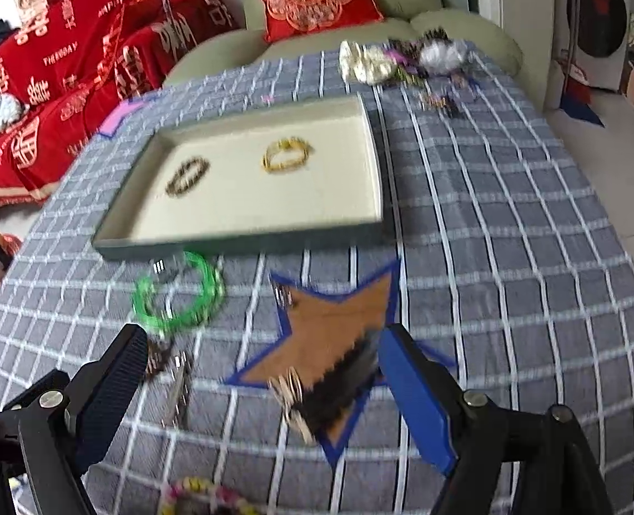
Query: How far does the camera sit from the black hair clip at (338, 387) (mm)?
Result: ~216 mm
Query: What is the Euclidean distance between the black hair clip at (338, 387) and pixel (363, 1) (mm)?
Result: ~1144 mm
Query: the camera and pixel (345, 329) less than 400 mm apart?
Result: yes
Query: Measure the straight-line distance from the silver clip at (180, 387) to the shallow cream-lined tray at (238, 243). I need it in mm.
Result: ~128 mm
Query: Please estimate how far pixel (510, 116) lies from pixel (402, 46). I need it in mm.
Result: ~213 mm
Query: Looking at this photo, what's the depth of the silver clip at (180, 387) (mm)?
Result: ~231 mm
